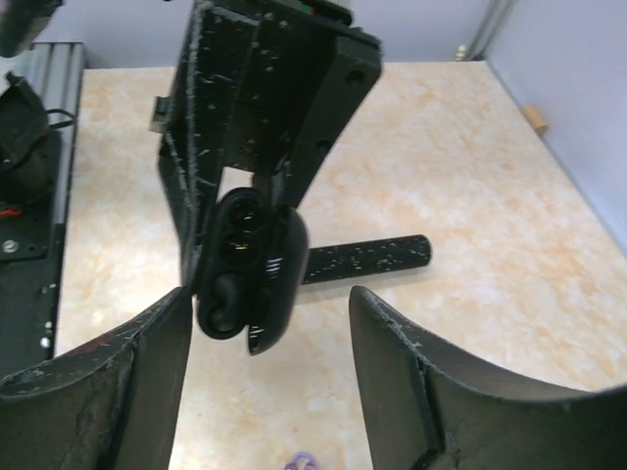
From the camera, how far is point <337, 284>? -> 49.5 cm
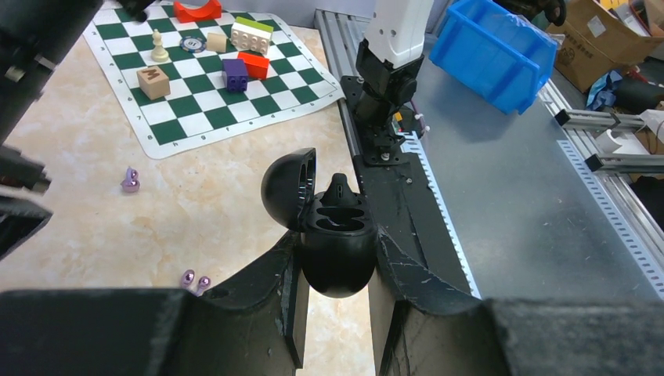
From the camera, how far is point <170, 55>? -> 53.2 cm
